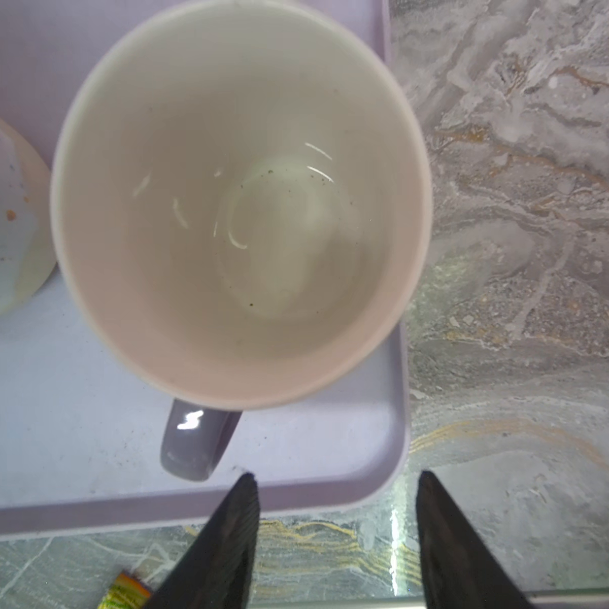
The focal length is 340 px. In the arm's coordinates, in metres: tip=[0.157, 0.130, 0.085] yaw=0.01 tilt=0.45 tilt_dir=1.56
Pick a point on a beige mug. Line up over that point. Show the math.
Beige mug: pixel (242, 204)
Where the gripper would land: (332, 406)
Error right in the image ~ -0.041 m
Error up in the image ~ 0.089 m
Image right, in the arm's axes = (cos(yaw), sin(yaw)) = (cos(0.01), sin(0.01)) = (1.000, 0.010)
Image up, in the arm's axes = (-sin(yaw), cos(yaw)) = (-0.010, 1.000)
Move = error right * image right + error up * image up = -0.041 * (1.000, 0.010) + 0.089 * (-0.010, 1.000) = (-0.042, 0.089) m
New position = tip + move = (0.157, 0.130) + (-0.042, 0.089) = (0.115, 0.219) m
Length of the move = sqrt((-0.042)**2 + 0.089**2) = 0.098 m
Lined up before the move (within 0.02 m)? 0.098 >= 0.02, so no
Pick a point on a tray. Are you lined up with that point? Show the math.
Tray: pixel (5, 438)
Where the gripper would land: (332, 406)
Error right in the image ~ -0.158 m
Error up in the image ~ -0.014 m
Image right, in the arm's axes = (cos(yaw), sin(yaw)) = (cos(0.01), sin(0.01)) = (1.000, 0.010)
Image up, in the arm's axes = (-sin(yaw), cos(yaw)) = (-0.010, 1.000)
Move = error right * image right + error up * image up = -0.158 * (1.000, 0.010) + (-0.014) * (-0.010, 1.000) = (-0.158, -0.016) m
New position = tip + move = (0.157, 0.130) + (-0.158, -0.016) = (-0.001, 0.114) m
Length of the move = sqrt((-0.158)**2 + (-0.016)**2) = 0.159 m
Lined up (within 0.02 m)? 0.159 >= 0.02, so no
